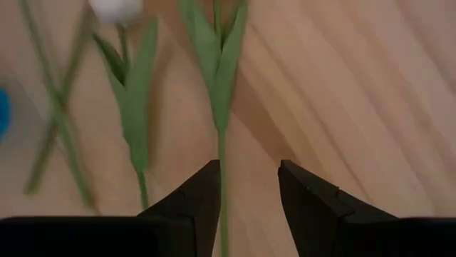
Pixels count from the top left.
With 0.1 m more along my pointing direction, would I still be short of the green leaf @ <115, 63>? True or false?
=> False
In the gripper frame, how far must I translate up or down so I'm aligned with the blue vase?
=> Up: 0.017 m
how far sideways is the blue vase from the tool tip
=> Left: 0.156 m
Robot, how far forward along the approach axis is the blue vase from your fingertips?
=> 0.047 m
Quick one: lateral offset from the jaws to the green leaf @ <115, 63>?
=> Left: 0.091 m
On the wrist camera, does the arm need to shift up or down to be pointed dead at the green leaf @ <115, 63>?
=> Up
